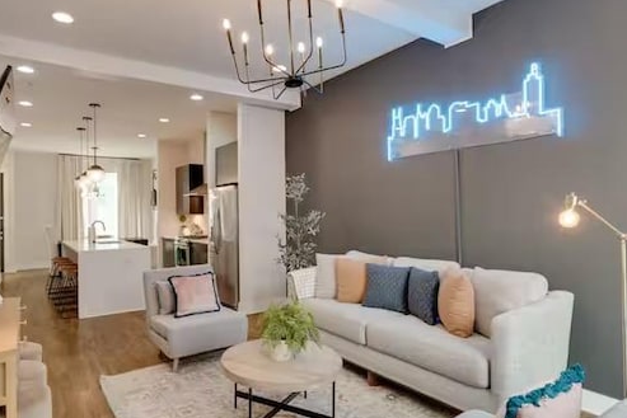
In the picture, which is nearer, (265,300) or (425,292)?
(425,292)

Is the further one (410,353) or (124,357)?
(124,357)

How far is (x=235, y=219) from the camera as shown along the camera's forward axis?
17.6 feet

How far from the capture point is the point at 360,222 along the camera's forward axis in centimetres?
485

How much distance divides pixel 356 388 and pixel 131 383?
1.78 metres

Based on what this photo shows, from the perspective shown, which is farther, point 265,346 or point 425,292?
point 425,292

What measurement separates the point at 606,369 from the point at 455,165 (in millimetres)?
1865

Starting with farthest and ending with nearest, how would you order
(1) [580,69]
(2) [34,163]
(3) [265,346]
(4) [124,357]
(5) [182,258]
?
1. (2) [34,163]
2. (5) [182,258]
3. (4) [124,357]
4. (1) [580,69]
5. (3) [265,346]

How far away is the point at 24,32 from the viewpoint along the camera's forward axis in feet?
11.4

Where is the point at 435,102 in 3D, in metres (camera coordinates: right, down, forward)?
(1.15, -1.02, 4.02)

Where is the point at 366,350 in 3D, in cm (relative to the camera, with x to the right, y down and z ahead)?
(41, 111, 327)

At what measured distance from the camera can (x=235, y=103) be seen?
5.51 m

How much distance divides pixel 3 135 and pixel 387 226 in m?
3.53

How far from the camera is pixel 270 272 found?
18.3 ft

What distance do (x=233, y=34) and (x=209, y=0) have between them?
2.00 feet

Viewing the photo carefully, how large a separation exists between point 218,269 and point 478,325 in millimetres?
3733

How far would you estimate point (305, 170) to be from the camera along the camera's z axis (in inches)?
222

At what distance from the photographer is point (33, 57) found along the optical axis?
143 inches

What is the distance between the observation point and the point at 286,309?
2.59 metres

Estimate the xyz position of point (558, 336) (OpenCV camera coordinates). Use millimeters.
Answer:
(1593, 833, 2825)

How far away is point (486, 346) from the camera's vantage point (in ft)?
8.95

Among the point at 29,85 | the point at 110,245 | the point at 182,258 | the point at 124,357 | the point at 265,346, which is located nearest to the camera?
the point at 265,346

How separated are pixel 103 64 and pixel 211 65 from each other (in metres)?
1.13
